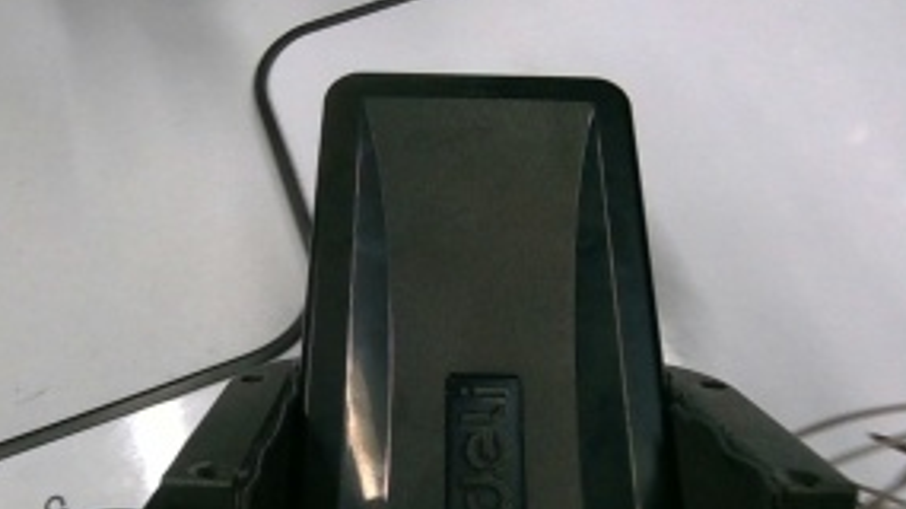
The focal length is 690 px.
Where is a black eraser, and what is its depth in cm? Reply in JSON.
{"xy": [472, 440], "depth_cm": 7.6}
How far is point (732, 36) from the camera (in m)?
0.166
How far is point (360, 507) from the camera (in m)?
0.074
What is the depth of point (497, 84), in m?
0.094
